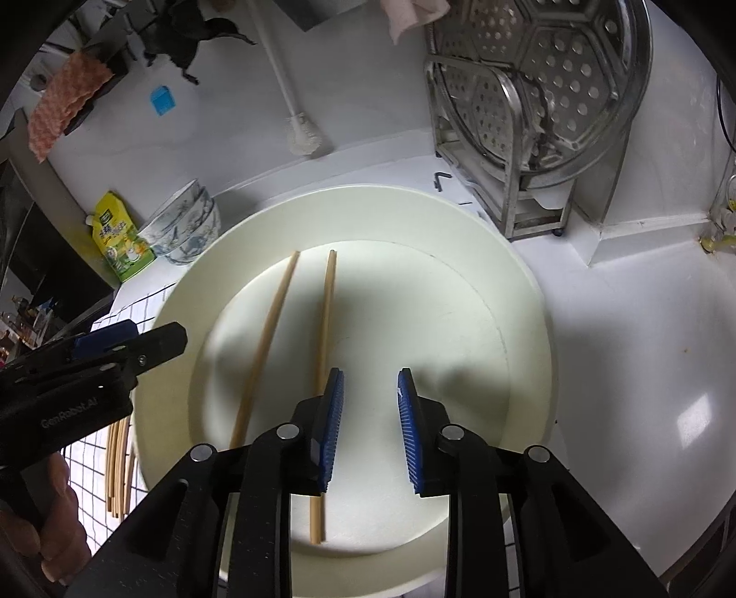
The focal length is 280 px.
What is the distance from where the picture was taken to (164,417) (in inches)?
6.82

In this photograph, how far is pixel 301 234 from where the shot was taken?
0.851 ft

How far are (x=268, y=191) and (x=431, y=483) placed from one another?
452 mm

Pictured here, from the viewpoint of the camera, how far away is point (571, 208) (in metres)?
0.220

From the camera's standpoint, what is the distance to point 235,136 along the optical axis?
1.064 feet

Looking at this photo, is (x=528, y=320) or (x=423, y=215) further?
(x=423, y=215)

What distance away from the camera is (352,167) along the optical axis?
391 millimetres

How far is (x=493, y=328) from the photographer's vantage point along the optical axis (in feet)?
0.612

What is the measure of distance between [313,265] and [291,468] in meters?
0.212

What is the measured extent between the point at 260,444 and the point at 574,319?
245 millimetres

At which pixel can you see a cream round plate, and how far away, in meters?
(525,304), 0.144 meters

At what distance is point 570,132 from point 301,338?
0.252 metres

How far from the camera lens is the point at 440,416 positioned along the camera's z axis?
90 mm

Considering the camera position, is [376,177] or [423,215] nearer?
[423,215]

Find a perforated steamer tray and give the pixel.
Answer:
[534,92]

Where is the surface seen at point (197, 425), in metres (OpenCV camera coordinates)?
(-0.147, 0.096, 0.195)

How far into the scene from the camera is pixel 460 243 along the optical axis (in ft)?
0.647

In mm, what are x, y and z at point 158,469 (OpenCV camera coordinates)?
(-147, 108, 133)

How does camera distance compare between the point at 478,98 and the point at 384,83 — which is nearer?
the point at 478,98
